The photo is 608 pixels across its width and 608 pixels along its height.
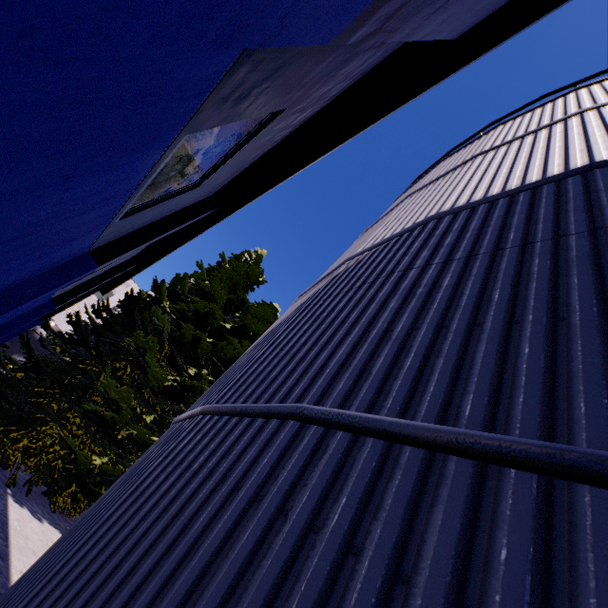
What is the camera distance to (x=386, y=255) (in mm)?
3748

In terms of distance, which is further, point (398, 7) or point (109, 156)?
point (109, 156)

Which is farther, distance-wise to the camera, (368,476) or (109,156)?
(109,156)

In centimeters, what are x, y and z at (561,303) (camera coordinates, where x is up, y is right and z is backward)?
(0, 133, -157)

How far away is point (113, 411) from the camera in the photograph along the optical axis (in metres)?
10.4

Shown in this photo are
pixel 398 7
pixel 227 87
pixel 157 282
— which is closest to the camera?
pixel 398 7

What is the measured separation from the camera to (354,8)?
2287 mm

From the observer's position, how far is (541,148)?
4129 mm

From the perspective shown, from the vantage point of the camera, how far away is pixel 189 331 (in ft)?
41.0

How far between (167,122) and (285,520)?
4234 millimetres

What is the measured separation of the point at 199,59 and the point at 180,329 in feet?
39.6

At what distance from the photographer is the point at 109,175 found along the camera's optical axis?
427cm

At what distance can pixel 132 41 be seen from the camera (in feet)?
4.55

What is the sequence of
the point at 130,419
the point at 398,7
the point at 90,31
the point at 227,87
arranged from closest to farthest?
the point at 90,31 < the point at 398,7 < the point at 227,87 < the point at 130,419

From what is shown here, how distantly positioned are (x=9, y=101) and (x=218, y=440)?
2.73 metres

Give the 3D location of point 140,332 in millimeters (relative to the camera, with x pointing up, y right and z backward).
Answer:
(-1015, -5934, -11008)

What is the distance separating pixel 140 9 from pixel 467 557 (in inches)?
90.5

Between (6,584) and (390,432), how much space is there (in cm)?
737

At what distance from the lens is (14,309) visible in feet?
25.3

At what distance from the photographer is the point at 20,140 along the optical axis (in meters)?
2.50

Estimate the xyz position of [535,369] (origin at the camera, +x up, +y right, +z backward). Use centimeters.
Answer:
(-28, 101, -132)

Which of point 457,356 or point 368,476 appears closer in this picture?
point 368,476

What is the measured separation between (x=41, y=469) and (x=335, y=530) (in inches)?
517
